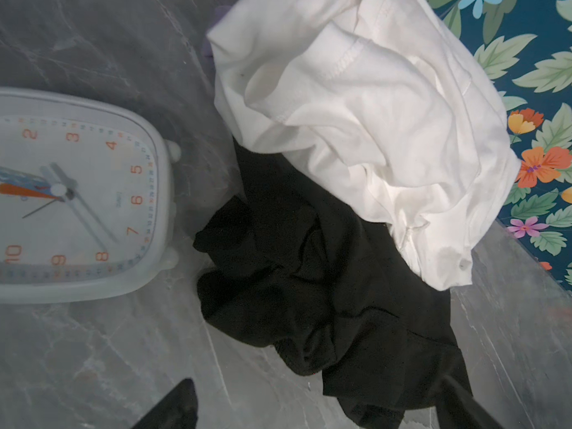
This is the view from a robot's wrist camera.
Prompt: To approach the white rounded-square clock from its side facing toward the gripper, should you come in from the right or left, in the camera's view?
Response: Right

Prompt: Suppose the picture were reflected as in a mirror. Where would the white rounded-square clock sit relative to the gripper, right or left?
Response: Right

